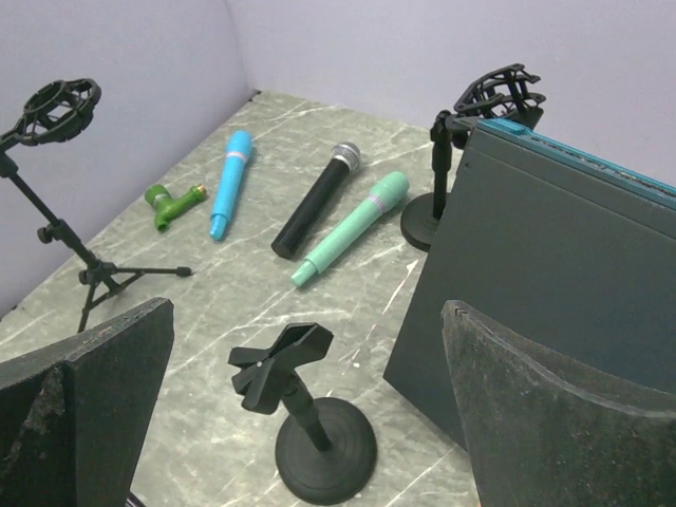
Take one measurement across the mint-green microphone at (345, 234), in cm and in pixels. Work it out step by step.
Physical size ≈ 23.2 cm
Endpoints: (295, 285), (404, 176)
Apparent size = √((404 − 295)² + (285 − 176)²) = 154 px
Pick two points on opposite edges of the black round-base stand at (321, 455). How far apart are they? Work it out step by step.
Physical size ≈ 10.8 cm
Endpoints: (283, 480), (370, 425)
Apparent size = √((370 − 283)² + (480 − 425)²) = 103 px
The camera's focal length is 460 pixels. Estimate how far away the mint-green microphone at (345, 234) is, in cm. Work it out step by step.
Distance = focal length × physical size / apparent size = 460 × 23.2 / 154 = 69.3 cm
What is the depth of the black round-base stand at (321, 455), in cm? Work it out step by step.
Distance = focal length × physical size / apparent size = 460 × 10.8 / 103 = 48.2 cm
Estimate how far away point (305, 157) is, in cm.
81.9
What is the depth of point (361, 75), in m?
0.824
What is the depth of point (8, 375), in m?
0.082
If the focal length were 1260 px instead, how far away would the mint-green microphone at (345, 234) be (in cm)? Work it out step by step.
Distance = focal length × physical size / apparent size = 1260 × 23.2 / 154 = 189.8 cm
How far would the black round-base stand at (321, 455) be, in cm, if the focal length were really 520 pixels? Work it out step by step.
Distance = focal length × physical size / apparent size = 520 × 10.8 / 103 = 54.5 cm
